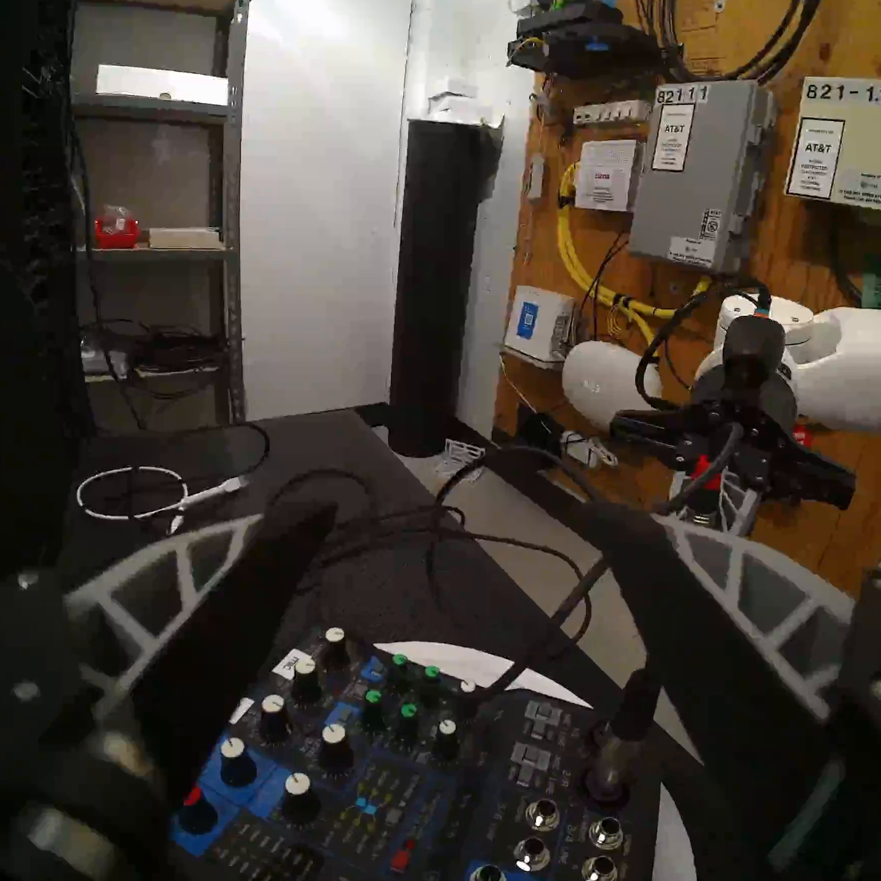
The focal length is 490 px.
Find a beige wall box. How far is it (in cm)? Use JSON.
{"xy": [872, 142], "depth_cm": 67.3}
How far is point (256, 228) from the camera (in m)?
1.606
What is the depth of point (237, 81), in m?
1.218
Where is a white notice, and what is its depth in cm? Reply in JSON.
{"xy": [818, 146], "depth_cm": 74.9}
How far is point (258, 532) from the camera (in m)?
0.093
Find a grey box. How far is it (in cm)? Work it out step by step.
Position in the image: (701, 170)
Opposite edges: (682, 264), (721, 81)
Size in pixels = √((721 − 682)² + (264 − 81)²) = 187 px
Physical size ≈ 36.2 cm
Depth = focal length × physical size / size in pixels = 490 × 36.2 / 187 = 94.9 cm
